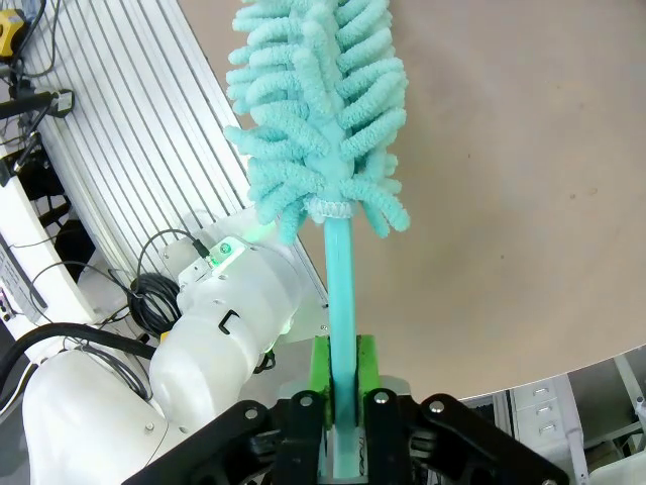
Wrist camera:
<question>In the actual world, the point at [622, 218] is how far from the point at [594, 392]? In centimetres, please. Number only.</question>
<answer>168.3</answer>
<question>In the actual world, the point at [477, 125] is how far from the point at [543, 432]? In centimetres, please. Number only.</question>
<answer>131.9</answer>
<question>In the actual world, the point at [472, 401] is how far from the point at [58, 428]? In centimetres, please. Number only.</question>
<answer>145.6</answer>
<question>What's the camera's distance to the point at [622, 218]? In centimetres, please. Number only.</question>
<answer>26.2</answer>
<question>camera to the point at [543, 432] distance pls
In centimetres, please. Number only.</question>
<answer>106.5</answer>
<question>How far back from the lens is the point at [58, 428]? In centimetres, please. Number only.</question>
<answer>20.8</answer>
